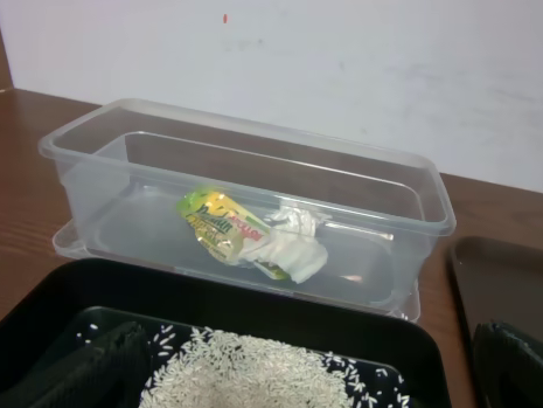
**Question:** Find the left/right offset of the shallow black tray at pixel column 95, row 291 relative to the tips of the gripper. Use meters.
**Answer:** Approximately 0.160 m to the left.

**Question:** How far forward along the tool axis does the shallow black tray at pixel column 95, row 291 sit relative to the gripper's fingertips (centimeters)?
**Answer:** About 15.3 cm, forward only.

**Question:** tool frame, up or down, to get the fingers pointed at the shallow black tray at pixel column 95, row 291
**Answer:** It's down in the gripper's frame.

